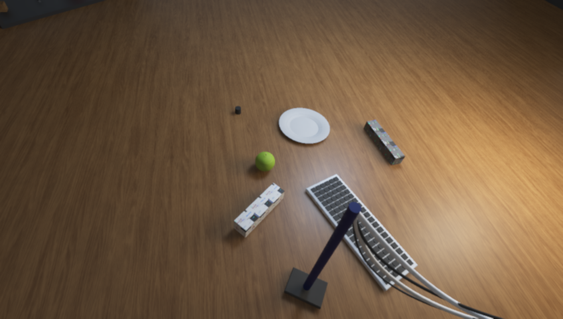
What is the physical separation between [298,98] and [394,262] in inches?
29.55

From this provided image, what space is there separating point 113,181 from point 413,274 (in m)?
0.825

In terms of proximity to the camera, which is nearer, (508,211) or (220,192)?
(220,192)

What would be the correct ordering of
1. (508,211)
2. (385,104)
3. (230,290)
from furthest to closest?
(385,104)
(508,211)
(230,290)

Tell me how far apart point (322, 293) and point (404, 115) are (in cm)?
87.3

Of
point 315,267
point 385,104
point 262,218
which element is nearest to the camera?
point 315,267

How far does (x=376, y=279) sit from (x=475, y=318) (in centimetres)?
26.2

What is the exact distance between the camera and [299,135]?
42.61 inches

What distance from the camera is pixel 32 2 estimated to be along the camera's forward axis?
4.765ft

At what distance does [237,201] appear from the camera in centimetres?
86.9

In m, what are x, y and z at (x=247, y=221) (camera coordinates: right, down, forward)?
(-0.093, 0.169, 0.781)

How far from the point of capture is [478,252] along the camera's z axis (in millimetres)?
860

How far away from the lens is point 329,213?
864mm

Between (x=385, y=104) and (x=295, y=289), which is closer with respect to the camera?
(x=295, y=289)

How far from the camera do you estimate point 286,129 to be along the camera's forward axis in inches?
42.68

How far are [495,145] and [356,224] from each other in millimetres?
1089

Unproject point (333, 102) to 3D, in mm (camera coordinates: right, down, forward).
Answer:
(229, -252, 1255)

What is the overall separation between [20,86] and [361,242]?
4.337 feet

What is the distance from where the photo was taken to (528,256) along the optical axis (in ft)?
2.863

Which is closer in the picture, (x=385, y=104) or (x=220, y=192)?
(x=220, y=192)

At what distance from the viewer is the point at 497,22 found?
85.60 inches

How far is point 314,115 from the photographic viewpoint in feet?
3.804

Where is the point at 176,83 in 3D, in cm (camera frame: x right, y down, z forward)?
(-44.1, -31.9, 120.0)
